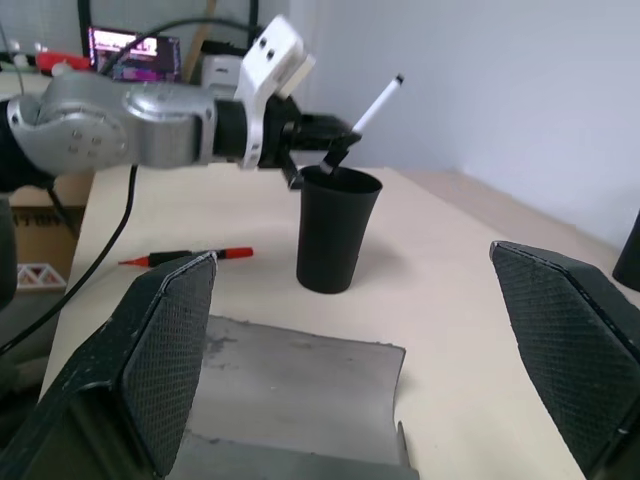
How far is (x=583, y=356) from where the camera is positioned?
0.067 m

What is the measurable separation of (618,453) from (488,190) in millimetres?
818

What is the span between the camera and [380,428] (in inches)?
10.06

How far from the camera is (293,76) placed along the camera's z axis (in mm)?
295

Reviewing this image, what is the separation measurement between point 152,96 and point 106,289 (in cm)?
18.2

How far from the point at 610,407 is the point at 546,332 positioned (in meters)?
0.018

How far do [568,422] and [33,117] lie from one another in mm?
328

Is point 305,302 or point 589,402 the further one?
point 305,302

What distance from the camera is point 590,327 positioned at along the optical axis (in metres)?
0.066

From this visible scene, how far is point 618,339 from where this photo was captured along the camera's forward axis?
0.061 m

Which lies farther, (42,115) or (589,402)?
(42,115)

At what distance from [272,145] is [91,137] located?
13.1cm

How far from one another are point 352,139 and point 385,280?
0.534 feet

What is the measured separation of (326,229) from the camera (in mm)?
365

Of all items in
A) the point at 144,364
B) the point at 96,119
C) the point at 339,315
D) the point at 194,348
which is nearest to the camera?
the point at 144,364

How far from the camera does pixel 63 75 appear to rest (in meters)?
0.267

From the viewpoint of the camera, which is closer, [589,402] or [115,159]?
[589,402]

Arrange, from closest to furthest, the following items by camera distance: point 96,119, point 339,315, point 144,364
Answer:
point 144,364 → point 96,119 → point 339,315

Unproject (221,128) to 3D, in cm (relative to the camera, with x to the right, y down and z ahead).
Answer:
(-7.3, -8.4, 30.3)

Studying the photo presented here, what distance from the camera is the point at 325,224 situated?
0.362 metres

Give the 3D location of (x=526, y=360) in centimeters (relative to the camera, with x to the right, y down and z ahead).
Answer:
(4.6, 2.7, 8.5)

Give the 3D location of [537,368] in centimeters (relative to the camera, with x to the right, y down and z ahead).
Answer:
(4.7, 2.8, 8.1)

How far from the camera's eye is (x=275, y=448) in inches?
8.37
